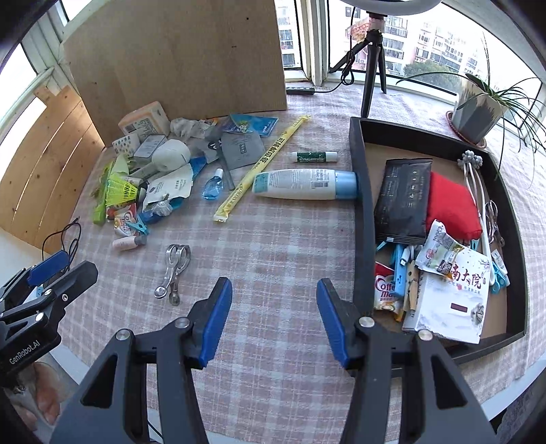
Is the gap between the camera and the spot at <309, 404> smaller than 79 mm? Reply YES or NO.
NO
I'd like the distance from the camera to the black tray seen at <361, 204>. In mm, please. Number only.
229
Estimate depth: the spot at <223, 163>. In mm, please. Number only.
326
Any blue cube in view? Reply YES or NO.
NO
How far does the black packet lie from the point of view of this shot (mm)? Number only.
237
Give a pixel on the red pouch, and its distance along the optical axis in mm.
<450, 208>, 193 mm
